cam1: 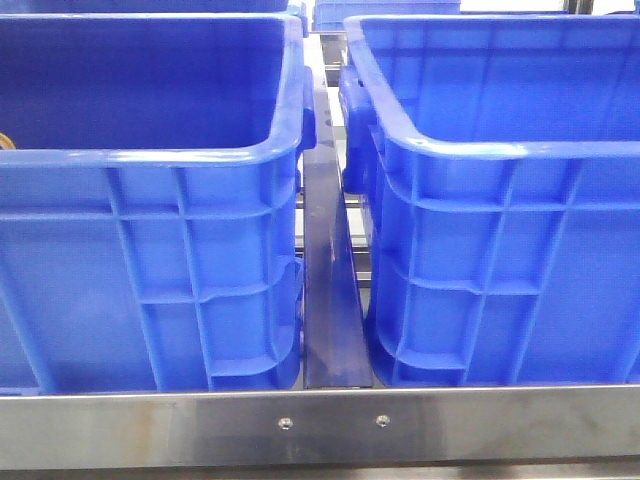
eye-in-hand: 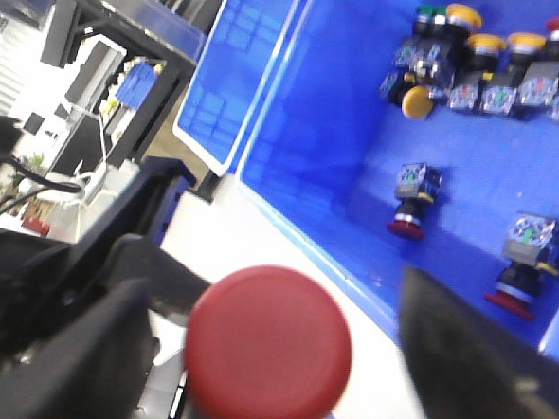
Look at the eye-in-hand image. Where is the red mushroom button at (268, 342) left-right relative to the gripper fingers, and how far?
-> 2 mm to the left
